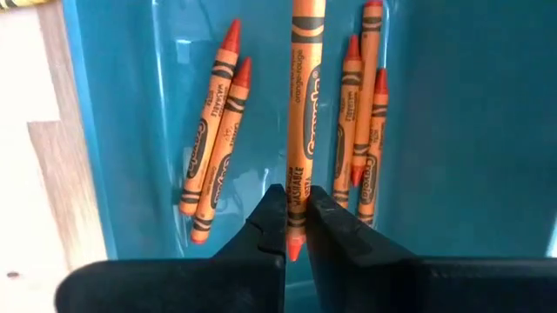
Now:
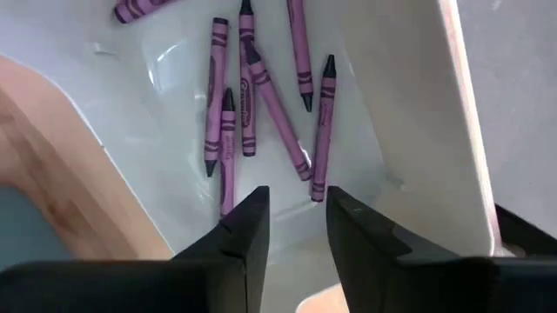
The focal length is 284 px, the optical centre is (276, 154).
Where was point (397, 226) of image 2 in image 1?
on the gripper
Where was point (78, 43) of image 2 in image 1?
out of view
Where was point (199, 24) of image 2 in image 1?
out of view
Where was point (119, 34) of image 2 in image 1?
out of view
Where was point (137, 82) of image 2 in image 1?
out of view
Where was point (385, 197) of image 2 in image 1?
out of view
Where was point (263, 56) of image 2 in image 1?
out of view
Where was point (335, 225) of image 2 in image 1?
on the gripper
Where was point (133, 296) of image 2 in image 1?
on the gripper
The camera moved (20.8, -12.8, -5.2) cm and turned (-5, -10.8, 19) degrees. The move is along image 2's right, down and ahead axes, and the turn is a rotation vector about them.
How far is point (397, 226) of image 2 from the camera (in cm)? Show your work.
Same point in image 1: it moves with the camera, so can't triangulate
Estimated depth ≈ 7.4 cm
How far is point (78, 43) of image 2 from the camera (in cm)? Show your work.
Same point in image 1: out of view, so can't triangulate
Estimated depth ≈ 15.8 cm
